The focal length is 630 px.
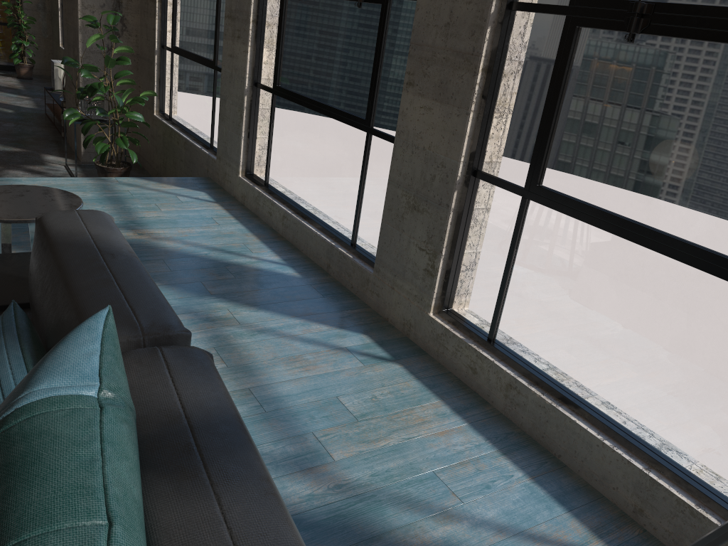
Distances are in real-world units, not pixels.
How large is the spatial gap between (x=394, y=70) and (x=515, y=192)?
97cm

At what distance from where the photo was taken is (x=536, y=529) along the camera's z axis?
1.86 meters

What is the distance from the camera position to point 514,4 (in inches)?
89.6

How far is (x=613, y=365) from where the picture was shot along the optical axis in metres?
2.06

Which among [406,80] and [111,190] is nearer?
[406,80]

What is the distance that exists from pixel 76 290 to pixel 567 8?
68.5 inches

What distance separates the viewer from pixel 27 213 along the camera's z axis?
7.61ft

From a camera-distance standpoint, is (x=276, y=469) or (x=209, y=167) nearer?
(x=276, y=469)

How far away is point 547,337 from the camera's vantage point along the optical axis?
2.29 meters

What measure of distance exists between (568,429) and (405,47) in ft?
5.82

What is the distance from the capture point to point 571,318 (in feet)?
7.19

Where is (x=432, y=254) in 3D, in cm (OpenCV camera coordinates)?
(29, -8, 269)

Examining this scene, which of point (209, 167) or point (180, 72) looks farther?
point (180, 72)

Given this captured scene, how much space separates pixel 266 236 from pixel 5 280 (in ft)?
6.50

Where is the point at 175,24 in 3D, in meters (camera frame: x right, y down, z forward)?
(-1.67, -2.20, 5.58)

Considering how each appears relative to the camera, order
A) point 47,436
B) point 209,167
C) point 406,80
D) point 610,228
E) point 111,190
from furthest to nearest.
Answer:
point 209,167
point 111,190
point 406,80
point 610,228
point 47,436

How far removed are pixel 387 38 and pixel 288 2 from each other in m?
1.10

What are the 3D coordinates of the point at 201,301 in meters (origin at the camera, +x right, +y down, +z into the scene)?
(-0.76, 0.13, 2.94)

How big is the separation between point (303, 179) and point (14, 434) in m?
3.09

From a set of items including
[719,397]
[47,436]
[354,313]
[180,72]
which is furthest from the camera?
[180,72]

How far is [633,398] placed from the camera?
201 centimetres

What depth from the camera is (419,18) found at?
8.65ft

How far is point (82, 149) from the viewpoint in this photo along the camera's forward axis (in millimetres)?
6488
